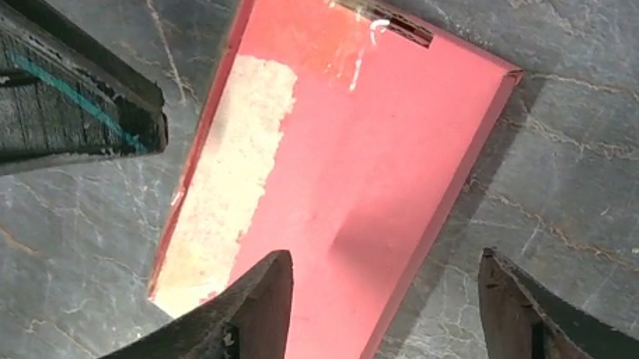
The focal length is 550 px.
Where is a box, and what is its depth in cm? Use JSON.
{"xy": [349, 114], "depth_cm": 15.7}
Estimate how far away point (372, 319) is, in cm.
16.7
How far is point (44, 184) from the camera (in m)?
0.245
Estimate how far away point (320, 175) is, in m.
0.164
